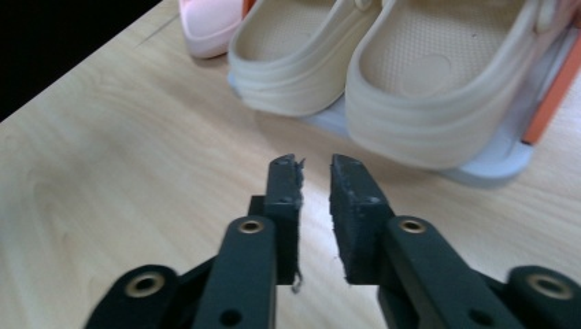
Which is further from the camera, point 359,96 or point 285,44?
point 285,44

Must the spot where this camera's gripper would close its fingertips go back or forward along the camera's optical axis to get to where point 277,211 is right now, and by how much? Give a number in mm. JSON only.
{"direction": "back", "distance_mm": 35}

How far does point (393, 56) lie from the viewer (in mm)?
185

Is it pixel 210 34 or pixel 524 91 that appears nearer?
pixel 524 91

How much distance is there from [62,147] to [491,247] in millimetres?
385

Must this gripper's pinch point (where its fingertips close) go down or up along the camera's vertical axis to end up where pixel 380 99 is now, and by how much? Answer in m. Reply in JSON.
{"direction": "up", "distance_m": 0.039}

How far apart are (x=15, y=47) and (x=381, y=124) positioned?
0.554 metres

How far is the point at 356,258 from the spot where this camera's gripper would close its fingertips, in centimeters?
3.8

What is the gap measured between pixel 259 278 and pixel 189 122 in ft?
0.807

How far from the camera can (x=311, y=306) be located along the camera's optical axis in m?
0.162

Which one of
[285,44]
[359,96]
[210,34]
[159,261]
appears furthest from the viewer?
[210,34]

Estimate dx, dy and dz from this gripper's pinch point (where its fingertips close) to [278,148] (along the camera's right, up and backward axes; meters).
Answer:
(-0.017, 0.018, -0.118)

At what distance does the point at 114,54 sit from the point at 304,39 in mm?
309

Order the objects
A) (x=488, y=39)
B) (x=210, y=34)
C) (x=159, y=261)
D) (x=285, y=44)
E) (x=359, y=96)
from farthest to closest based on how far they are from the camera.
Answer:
(x=210, y=34) → (x=285, y=44) → (x=159, y=261) → (x=488, y=39) → (x=359, y=96)

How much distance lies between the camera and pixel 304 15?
23.5 centimetres

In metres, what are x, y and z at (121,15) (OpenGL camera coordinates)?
(-0.286, 0.252, -0.501)

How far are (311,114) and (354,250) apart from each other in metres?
0.157

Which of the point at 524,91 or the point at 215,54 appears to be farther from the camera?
the point at 215,54

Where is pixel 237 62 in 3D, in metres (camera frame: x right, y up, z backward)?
(-0.035, 0.069, -0.200)

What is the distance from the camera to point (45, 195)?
0.904ft

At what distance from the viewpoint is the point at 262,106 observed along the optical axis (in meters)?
0.217

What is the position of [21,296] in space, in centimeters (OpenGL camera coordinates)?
(-19.8, -9.8, -21.9)

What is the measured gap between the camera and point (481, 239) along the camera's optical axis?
0.516ft

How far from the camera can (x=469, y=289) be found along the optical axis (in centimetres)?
5.3

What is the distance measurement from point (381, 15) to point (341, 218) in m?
0.144

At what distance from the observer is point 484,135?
0.509 feet

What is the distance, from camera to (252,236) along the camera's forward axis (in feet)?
0.223
